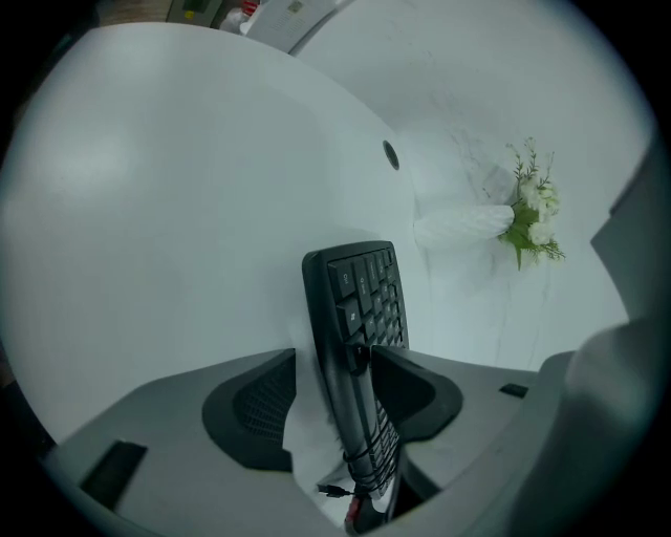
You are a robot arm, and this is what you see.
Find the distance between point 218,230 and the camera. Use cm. 7.3 cm, roughly.
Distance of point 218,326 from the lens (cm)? It's 7.0 cm away.
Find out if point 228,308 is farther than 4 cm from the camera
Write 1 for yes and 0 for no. 1
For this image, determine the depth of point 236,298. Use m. Approximately 0.079 m.
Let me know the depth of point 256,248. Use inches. Maybe 3.5 in.
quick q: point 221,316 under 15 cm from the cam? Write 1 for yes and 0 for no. 1
